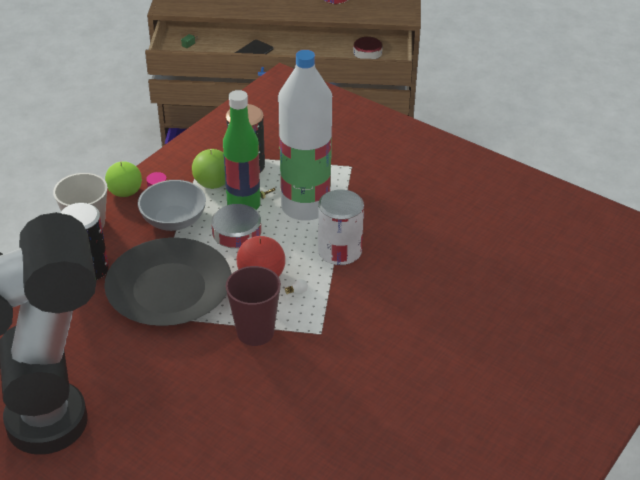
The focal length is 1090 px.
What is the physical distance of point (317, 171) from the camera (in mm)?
1841

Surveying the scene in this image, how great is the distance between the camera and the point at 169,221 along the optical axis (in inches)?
74.71

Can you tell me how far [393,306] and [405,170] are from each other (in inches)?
13.98

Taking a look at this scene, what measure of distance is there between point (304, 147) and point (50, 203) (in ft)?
5.653

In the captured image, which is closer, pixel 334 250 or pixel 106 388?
pixel 106 388

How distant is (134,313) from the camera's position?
171.6cm

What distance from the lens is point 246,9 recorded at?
3216 mm

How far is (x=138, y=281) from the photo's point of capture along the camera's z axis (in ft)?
5.859

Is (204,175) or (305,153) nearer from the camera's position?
(305,153)

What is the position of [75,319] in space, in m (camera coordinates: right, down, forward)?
(-0.388, 0.126, 1.727)

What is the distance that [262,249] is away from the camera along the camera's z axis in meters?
1.744

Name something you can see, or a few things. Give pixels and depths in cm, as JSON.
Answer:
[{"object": "bowl", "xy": [172, 204], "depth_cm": 192.9}, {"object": "plate", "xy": [167, 281], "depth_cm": 178.6}]

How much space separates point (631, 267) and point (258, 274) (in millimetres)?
635

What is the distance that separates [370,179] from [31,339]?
30.80 inches

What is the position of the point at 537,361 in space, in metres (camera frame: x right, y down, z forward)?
(0.333, 0.186, 1.668)

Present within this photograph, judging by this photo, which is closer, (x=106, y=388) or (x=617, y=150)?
(x=106, y=388)

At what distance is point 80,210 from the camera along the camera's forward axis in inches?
68.40

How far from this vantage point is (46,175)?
11.250 feet
